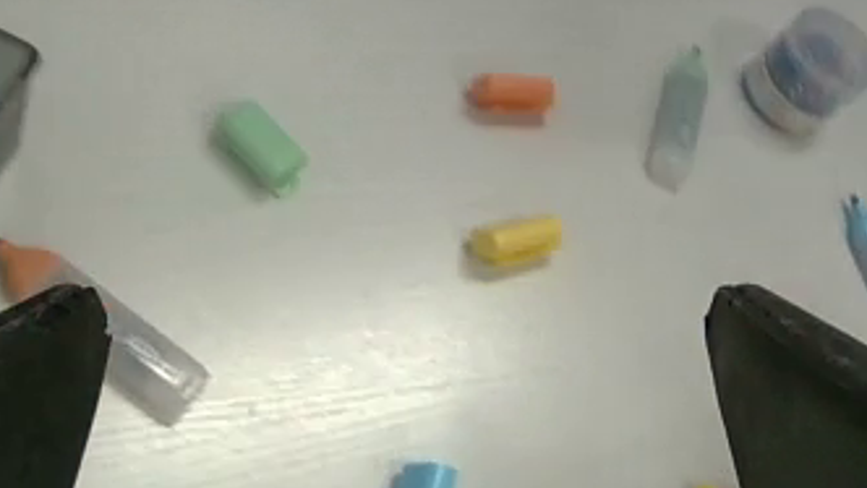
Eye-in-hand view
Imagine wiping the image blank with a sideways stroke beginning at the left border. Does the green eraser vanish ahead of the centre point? yes
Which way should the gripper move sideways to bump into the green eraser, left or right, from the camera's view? left
